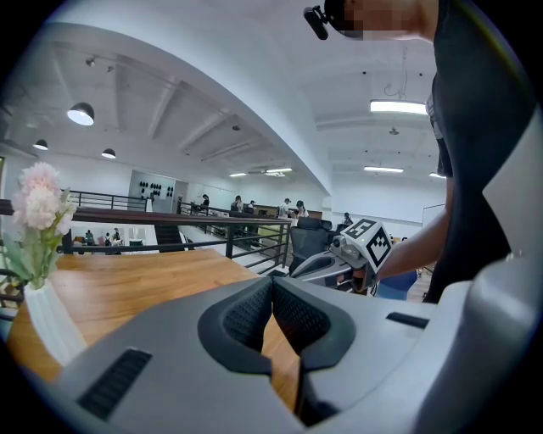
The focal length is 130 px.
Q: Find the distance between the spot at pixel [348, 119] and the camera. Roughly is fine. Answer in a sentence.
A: The camera sees the spot at pixel [348, 119] at a depth of 8ft.
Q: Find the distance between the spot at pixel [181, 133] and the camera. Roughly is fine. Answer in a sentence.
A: The camera sees the spot at pixel [181, 133] at a depth of 14ft.
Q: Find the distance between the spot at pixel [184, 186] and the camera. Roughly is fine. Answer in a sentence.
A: The camera sees the spot at pixel [184, 186] at a depth of 18ft.
